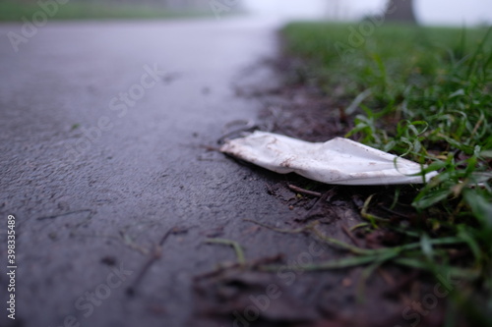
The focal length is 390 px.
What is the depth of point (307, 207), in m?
0.270
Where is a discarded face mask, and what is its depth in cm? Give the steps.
Location: (325, 160)
Edges: (222, 146), (433, 176)
Size in the image = √((433 − 222)² + (176 − 146)²) = 213 px
Physical size ≈ 16.0 cm
Distance from the camera = focal length × physical size / size in the image = 390 × 16.0 / 213 = 29.3 cm
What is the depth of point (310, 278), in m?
0.216
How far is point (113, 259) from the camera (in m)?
0.223
